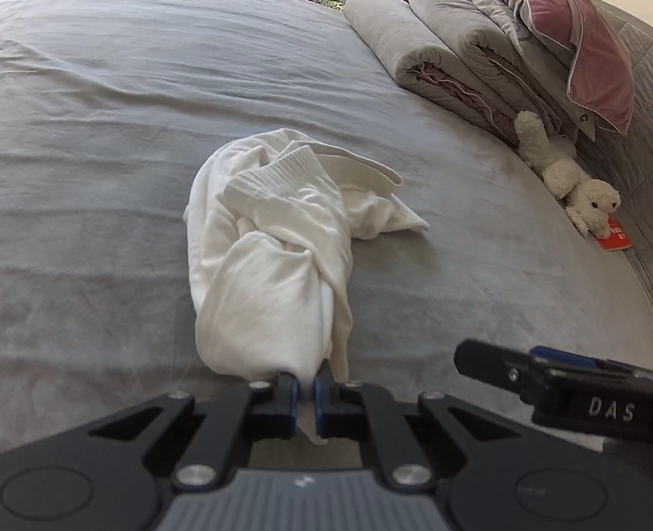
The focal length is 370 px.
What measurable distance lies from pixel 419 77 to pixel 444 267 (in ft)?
1.82

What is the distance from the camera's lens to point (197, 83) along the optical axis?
392 millimetres

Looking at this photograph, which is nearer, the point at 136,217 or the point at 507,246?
the point at 136,217

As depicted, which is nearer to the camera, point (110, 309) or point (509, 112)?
point (110, 309)

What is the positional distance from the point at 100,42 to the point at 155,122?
264 mm

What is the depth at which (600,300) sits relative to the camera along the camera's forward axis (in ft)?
1.65

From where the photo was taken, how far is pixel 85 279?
0.624ft

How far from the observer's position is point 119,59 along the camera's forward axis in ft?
1.22

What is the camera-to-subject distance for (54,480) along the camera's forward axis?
0.150 ft

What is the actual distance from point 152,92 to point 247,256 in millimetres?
288

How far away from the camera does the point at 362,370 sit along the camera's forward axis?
23.3cm

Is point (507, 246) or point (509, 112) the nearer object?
point (507, 246)

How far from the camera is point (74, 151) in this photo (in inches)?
9.79

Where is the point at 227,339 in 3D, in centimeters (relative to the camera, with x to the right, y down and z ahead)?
(-4.4, 3.3, 15.9)

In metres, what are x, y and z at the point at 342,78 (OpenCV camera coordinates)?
(0.031, -0.331, 0.596)

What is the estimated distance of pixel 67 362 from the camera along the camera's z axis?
0.514 ft

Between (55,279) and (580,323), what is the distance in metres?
0.57

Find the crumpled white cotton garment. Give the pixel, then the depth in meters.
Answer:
(277, 248), 0.190 meters
